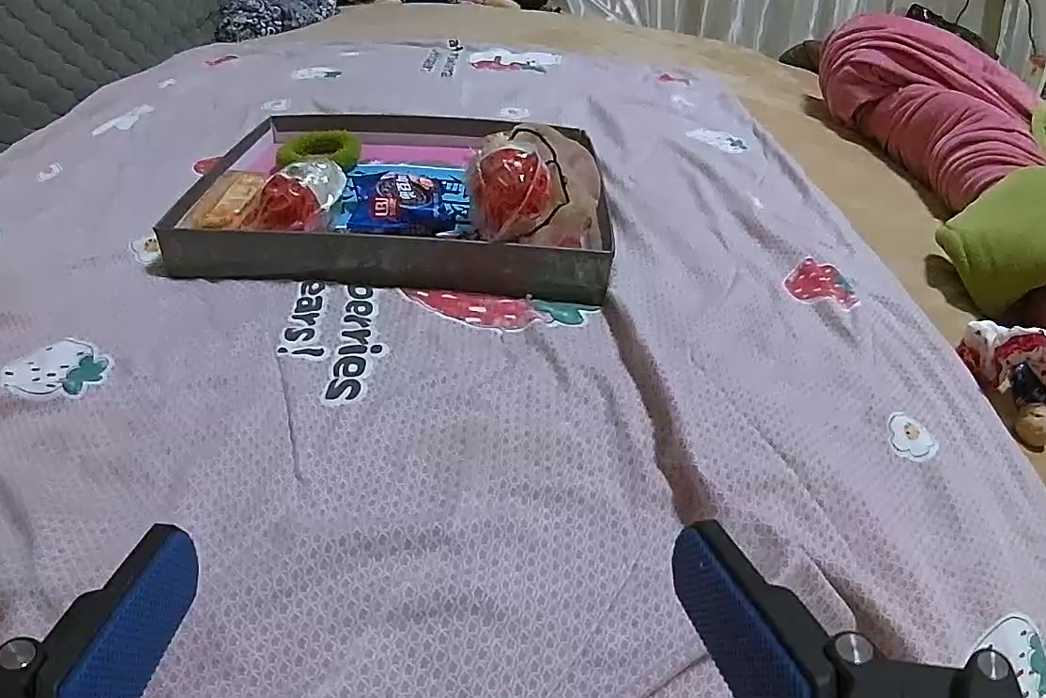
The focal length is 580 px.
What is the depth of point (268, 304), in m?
0.338
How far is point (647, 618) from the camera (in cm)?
18.1
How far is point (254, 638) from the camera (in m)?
0.168
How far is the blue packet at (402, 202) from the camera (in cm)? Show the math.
Physical span ≈ 6.4 cm
Edges: (355, 200), (448, 205)
Apparent span = √((448 - 355)² + (205 - 200)²) = 93 px
Depth = focal length × physical span / apparent span = 580 × 6.4 / 93 = 39.9 cm
